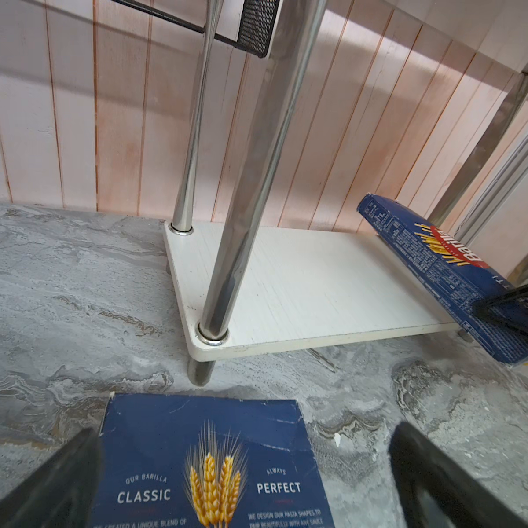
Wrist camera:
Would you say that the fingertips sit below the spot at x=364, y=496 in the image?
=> no
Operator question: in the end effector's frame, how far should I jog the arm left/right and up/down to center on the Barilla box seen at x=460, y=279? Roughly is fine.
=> right by 25cm, down by 7cm
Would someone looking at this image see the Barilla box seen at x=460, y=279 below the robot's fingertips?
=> no
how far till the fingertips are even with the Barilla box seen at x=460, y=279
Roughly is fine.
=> 24cm
